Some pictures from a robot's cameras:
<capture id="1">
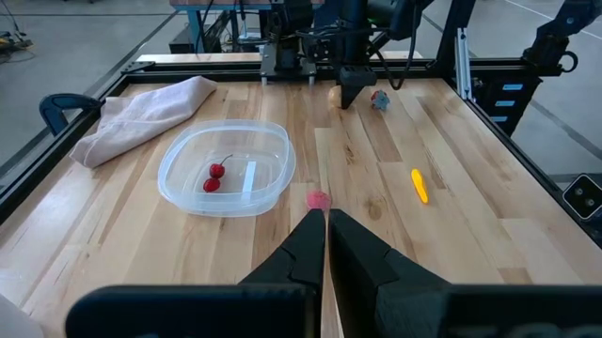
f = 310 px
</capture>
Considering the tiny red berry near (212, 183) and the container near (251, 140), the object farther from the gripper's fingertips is the container.
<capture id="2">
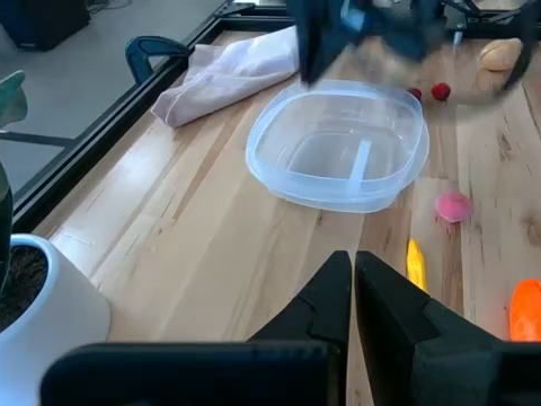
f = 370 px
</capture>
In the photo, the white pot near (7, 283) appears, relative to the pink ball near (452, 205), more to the left.
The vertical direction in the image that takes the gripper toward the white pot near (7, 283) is down.
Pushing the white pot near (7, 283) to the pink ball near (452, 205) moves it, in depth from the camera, farther
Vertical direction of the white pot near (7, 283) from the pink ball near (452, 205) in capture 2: down
